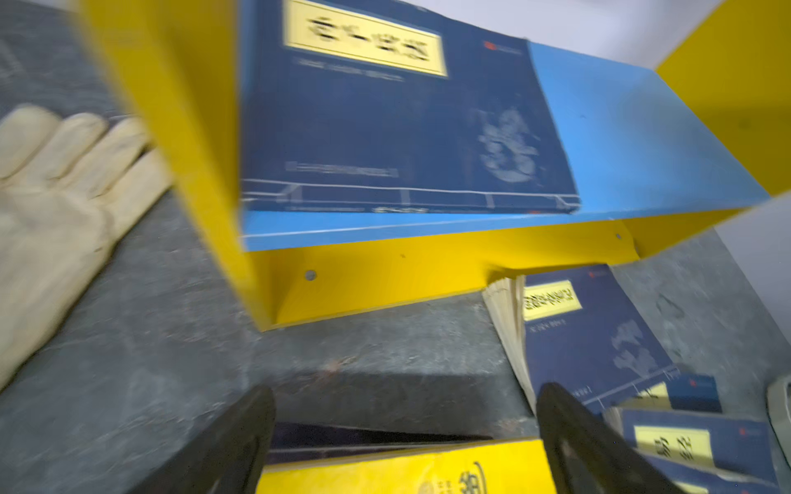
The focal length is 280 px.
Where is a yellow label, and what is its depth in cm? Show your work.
Pixel: (328, 29)
Opposite edges: (284, 20), (443, 52)
Span in the image = sqrt((443 - 284)**2 + (52 - 20)**2) = 162 px
True span ~ 9.4 cm
Distance = focal length * true span / span in the image = 280 * 9.4 / 162 = 16.2 cm
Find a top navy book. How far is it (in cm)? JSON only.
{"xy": [396, 115], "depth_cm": 14.9}
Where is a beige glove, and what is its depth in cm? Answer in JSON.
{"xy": [75, 196], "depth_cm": 22.5}
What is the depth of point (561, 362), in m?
0.268
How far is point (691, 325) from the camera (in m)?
0.379
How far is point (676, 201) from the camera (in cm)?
23.3
